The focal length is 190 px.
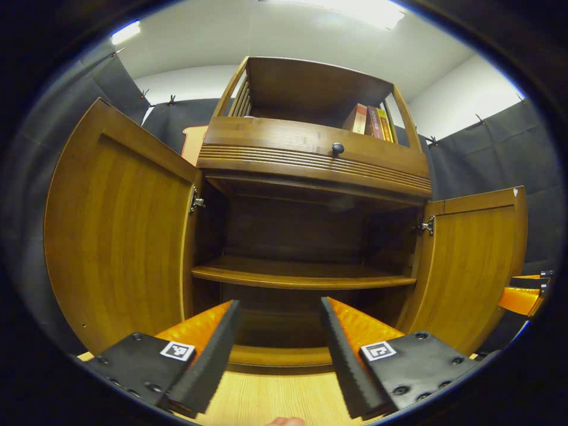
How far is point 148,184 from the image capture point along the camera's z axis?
0.667ft

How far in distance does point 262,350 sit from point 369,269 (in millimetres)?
428

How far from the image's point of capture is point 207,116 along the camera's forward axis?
880mm

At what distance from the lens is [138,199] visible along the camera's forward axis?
188 mm

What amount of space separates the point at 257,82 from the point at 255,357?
1100 mm

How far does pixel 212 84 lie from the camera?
3.179ft

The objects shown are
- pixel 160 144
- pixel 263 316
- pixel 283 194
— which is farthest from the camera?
pixel 263 316

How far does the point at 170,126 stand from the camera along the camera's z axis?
849 mm

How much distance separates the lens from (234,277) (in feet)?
1.137

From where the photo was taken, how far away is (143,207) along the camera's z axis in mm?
198

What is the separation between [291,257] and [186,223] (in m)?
0.423

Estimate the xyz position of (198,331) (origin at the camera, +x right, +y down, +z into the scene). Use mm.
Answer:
(-53, 85, 88)

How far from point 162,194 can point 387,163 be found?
44.6 centimetres

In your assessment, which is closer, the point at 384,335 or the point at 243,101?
the point at 384,335

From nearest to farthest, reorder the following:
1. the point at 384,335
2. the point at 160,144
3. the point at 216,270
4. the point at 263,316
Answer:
the point at 384,335 < the point at 160,144 < the point at 216,270 < the point at 263,316

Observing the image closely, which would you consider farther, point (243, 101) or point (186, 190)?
point (243, 101)

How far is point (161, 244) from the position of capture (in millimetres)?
240

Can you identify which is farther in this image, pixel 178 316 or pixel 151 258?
pixel 178 316

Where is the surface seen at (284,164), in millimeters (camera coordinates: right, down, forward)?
(1, -106, 352)

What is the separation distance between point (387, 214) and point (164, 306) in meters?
0.632

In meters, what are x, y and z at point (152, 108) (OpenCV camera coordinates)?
(-0.831, -0.768, 0.814)

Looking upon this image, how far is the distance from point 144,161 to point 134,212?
0.244ft

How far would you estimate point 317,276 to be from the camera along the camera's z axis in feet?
1.377
